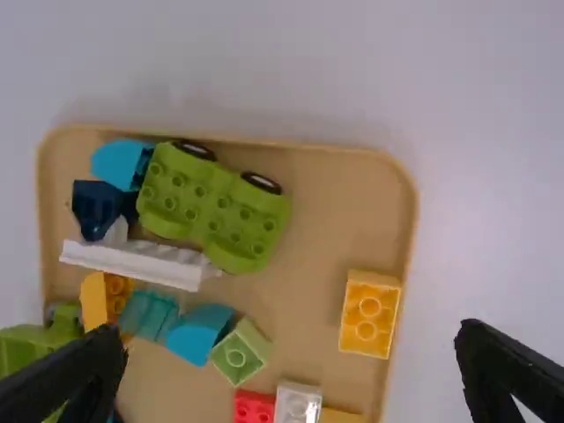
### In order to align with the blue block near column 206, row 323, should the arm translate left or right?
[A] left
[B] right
A

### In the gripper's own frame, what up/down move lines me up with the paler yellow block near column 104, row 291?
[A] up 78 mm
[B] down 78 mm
B

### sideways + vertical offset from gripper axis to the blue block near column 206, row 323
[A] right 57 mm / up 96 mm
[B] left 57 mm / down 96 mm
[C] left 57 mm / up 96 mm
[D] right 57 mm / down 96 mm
B

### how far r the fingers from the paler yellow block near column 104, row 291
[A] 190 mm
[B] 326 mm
A

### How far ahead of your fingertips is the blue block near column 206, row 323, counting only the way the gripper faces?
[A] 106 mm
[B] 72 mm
A

